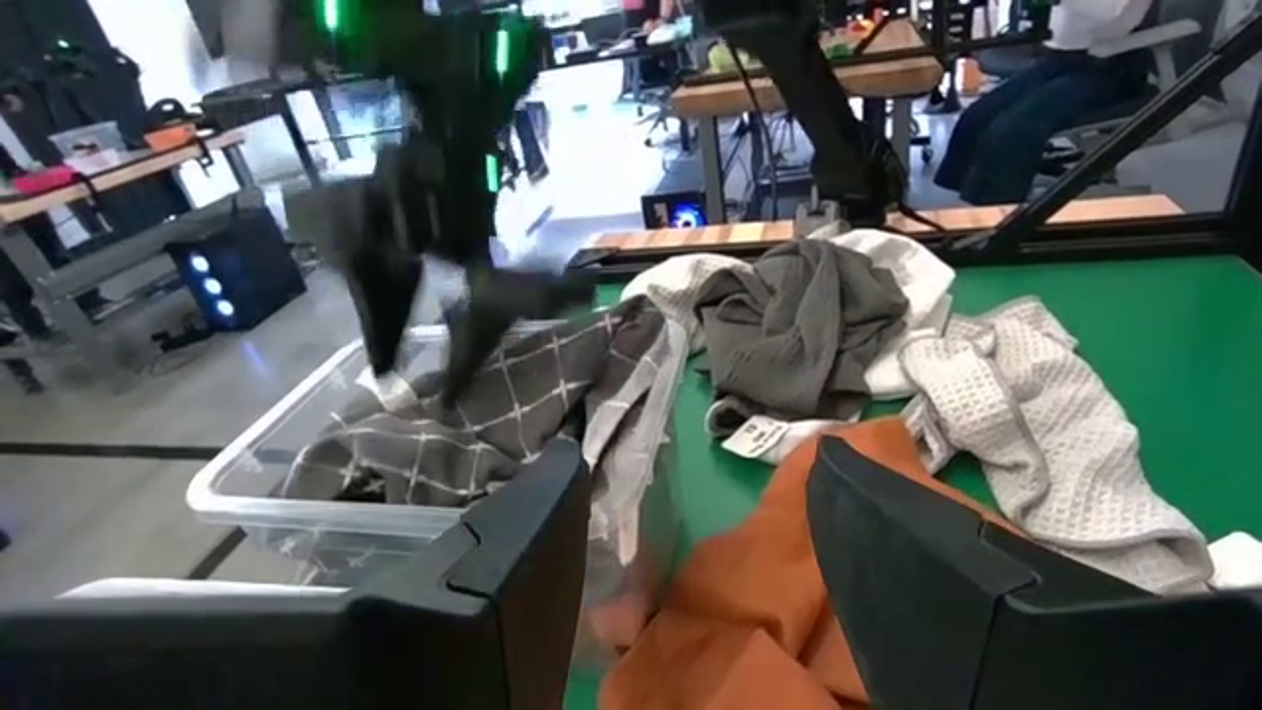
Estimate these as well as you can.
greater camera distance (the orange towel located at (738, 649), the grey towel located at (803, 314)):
The grey towel.
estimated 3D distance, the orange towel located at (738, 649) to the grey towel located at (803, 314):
29.4 cm.
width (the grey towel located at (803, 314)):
17.3 cm.
